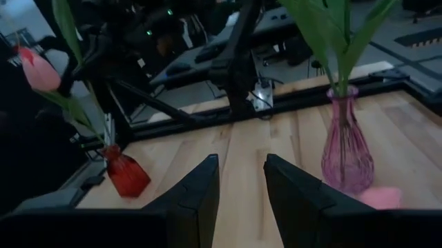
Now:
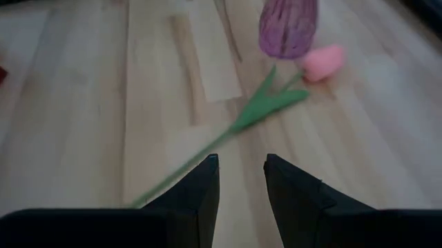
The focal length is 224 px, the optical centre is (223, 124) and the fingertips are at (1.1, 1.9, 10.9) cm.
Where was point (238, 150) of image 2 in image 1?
out of view
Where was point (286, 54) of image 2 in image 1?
[346, 189]
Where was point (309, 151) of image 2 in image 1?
out of view
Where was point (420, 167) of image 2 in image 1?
out of view
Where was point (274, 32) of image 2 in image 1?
[332, 172]
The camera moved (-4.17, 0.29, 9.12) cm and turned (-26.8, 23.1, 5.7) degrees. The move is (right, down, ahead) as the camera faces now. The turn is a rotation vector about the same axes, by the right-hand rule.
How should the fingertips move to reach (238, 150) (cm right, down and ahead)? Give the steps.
Same point in image 1: out of view, so can't triangulate
Depth ≈ 21.9 cm
Right of the camera = (x − centre x) × depth ÷ focal length = (238 − 223) × 21.9 ÷ 224 = 1.5 cm
Down from the camera = (y − centre y) × depth ÷ focal length = (150 − 124) × 21.9 ÷ 224 = 2.5 cm
From the fingertips = (right, down, depth) − fingertips = (1.5, 2.5, 21.9) − (1.1, 1.9, 10.9) = (0.4, 0.6, 11.0) cm
Between the fingers? no
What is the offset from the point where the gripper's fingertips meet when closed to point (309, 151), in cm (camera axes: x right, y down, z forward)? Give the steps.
Same point in image 1: out of view, so can't triangulate
Depth ≈ 21.3 cm
Right of the camera = (x − centre x) × depth ÷ focal length = (309 − 223) × 21.3 ÷ 224 = 8.2 cm
Down from the camera = (y − centre y) × depth ÷ focal length = (151 − 124) × 21.3 ÷ 224 = 2.6 cm
From the fingertips = (right, down, depth) − fingertips = (8.2, 2.6, 21.3) − (1.1, 1.9, 10.9) = (7.1, 0.7, 10.4) cm
Between the fingers? no
